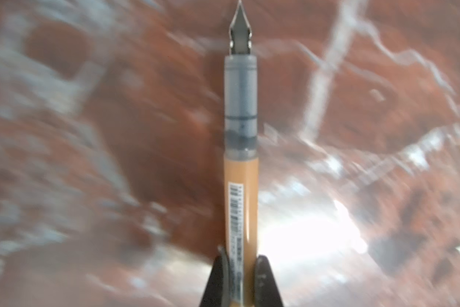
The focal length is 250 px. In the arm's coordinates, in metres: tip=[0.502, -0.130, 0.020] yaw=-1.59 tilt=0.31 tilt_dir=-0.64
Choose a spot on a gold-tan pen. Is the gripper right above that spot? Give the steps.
Gold-tan pen: pixel (241, 61)
Spot straight below the gripper: (241, 273)
Offset right in the picture ~ 0.000 m
Offset up in the picture ~ 0.073 m
Picture right, in the arm's axes = (cos(yaw), sin(yaw)) = (cos(-1.59), sin(-1.59)) = (-0.019, -1.000)
Picture up, in the arm's axes = (-sin(yaw), cos(yaw)) = (1.000, -0.019)
Move = offset right * picture right + offset up * picture up = 0.000 * (-0.019, -1.000) + 0.073 * (1.000, -0.019) = (0.073, -0.001) m
Goal = tip + move = (0.502, -0.130) + (0.073, -0.001) = (0.575, -0.131) m
Distance to move = sqrt(0.073**2 + (-0.001)**2) = 0.073 m
Lined up (within 0.02 m)? 0.073 >= 0.02, so no
